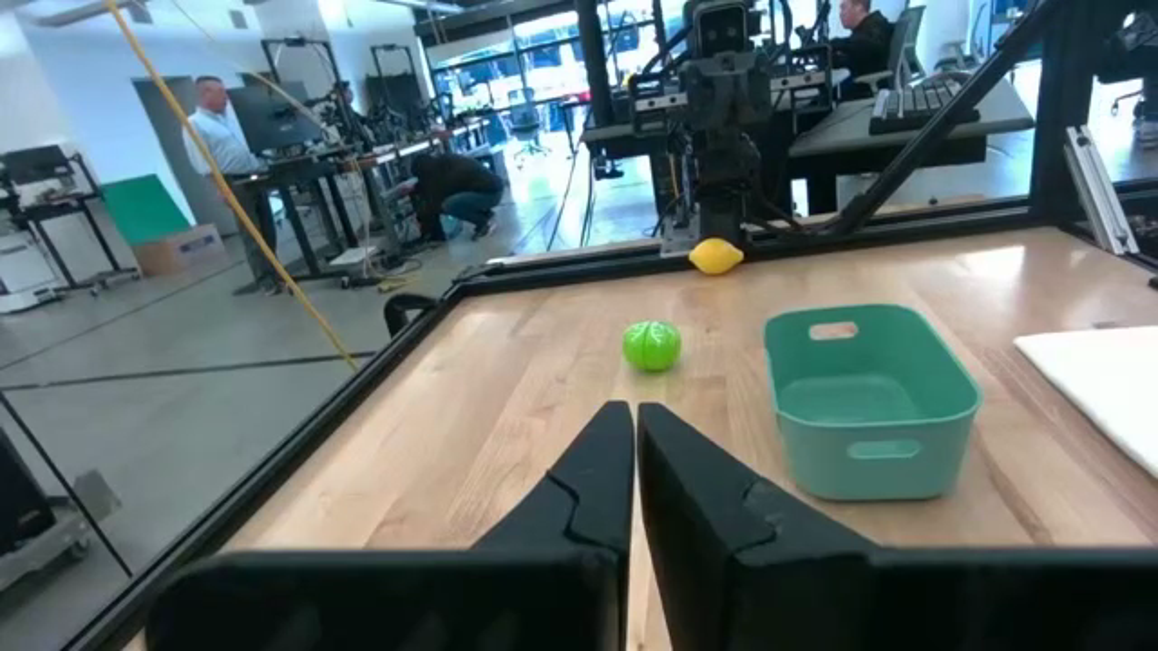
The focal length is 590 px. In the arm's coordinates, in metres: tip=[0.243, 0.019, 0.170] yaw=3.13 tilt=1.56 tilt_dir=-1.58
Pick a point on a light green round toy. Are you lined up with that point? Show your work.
Light green round toy: pixel (654, 335)
Going straight down, the gripper lands: below the picture
Error right in the picture ≈ 0.024 m
Error up in the picture ≈ 0.360 m
Picture right, in the arm's axes = (cos(yaw), sin(yaw)) = (cos(3.13), sin(3.13)) = (-1.000, 0.012)
Picture up, in the arm's axes = (-sin(yaw), cos(yaw)) = (-0.012, -1.000)
Move = error right * picture right + error up * picture up = 0.024 * (-1.000, 0.012) + 0.360 * (-0.012, -1.000) = (-0.028, -0.360) m
Goal = tip + move = (0.243, 0.019) + (-0.028, -0.360) = (0.215, -0.341) m
Distance to move = sqrt((-0.028)^2 + (-0.360)^2) = 0.361 m
Lined up (within 0.02 m)? 0.361 >= 0.02, so no
